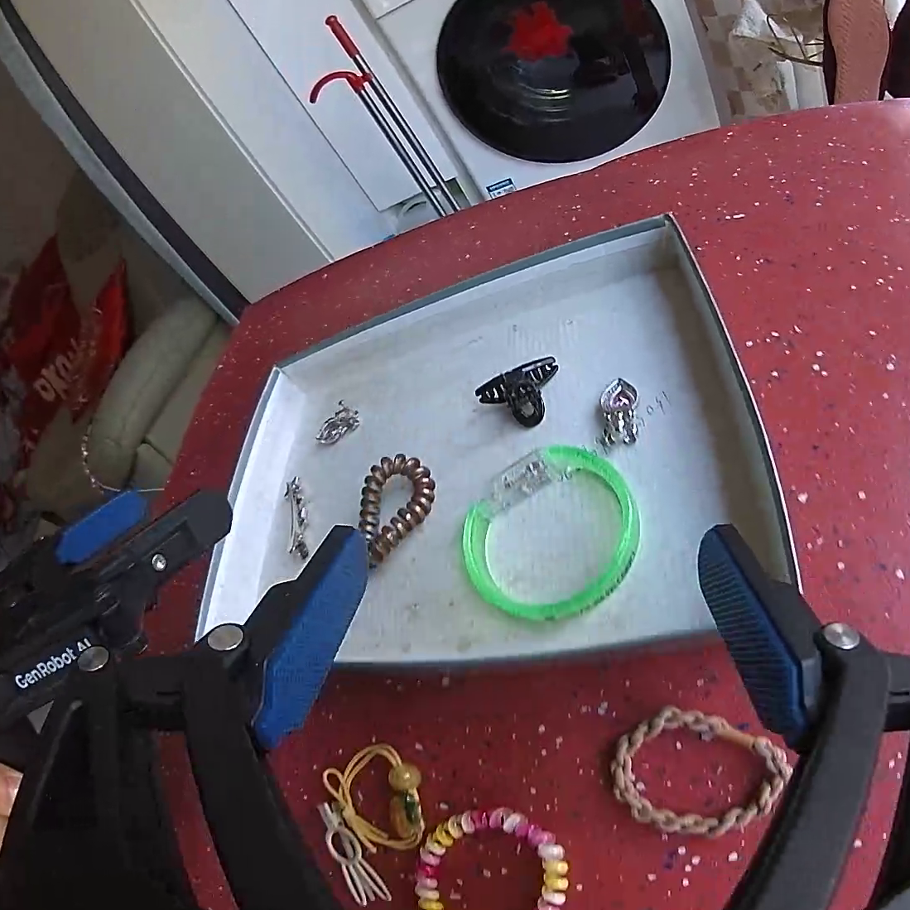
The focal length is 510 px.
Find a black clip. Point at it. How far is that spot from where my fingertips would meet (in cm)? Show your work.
Where the fingertips would meet: at (535, 540), depth ≈ 12.9 cm
Black clip: at (519, 385), depth ≈ 24.7 cm
Ahead = object depth - fingertip depth = 24.7 - 12.9 = 11.8 cm
Right of the fingertips ≈ -0.7 cm
Down from the fingertips ≈ -4.3 cm
Distance = √(ahead² + right² + down²) = √(11.8² + (-0.7)² + (-4.3)²) = 12.6 cm
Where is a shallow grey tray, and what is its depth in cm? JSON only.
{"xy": [620, 303], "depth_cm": 27.8}
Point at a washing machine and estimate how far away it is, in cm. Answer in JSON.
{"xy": [537, 22], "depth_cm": 82.7}
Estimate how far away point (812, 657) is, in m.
0.07
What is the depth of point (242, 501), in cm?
28.2
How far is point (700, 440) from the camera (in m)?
0.21
